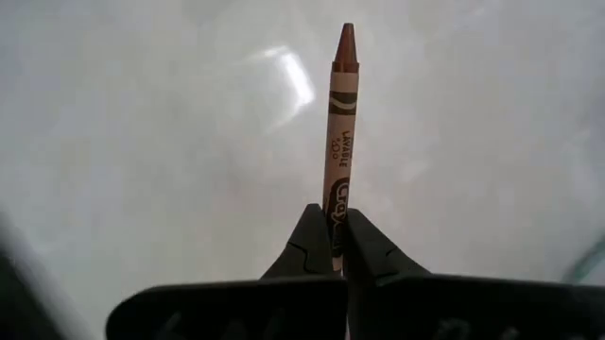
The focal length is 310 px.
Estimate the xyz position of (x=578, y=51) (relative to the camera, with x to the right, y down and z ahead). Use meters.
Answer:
(0.228, -0.102, 0.255)

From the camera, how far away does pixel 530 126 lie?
9.59 inches

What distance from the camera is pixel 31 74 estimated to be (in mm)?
157

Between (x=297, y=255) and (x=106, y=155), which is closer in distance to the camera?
(x=297, y=255)

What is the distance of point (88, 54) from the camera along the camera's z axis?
0.536 ft

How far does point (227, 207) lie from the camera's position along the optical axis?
185 mm

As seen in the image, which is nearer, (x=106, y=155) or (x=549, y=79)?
(x=106, y=155)

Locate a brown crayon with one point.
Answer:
[340, 124]

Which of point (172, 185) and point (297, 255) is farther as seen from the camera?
point (172, 185)

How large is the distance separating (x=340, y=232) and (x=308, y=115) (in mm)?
118

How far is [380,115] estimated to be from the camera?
0.209m

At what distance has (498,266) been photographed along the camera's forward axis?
0.235m

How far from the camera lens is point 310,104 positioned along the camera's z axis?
0.196 m

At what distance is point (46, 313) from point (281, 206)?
0.453ft

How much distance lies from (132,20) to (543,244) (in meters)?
0.332

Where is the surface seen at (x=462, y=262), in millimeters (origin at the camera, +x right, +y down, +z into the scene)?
(116, 67, 227)

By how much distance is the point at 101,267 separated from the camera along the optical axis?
0.168 m

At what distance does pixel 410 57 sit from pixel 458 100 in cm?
4.9
